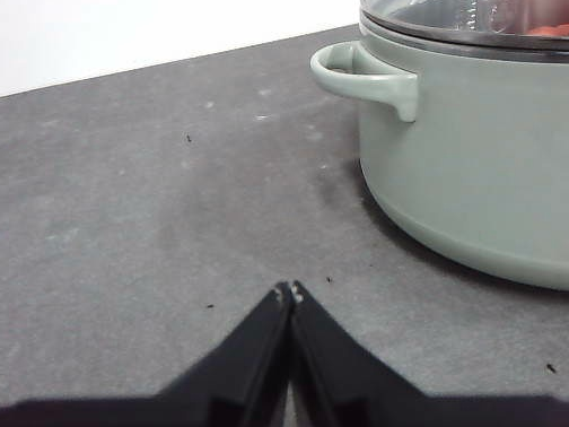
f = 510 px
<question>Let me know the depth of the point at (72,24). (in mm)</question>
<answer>Looks like 701 millimeters.</answer>
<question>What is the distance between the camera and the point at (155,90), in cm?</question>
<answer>Close to 66.1 centimeters.</answer>
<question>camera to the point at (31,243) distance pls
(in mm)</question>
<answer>The point at (31,243) sits about 399 millimeters away.</answer>
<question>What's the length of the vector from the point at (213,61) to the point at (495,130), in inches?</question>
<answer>That's roughly 22.7 inches.</answer>
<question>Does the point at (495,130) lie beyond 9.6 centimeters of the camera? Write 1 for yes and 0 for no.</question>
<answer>1</answer>
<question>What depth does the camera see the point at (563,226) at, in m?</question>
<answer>Maybe 0.231 meters.</answer>
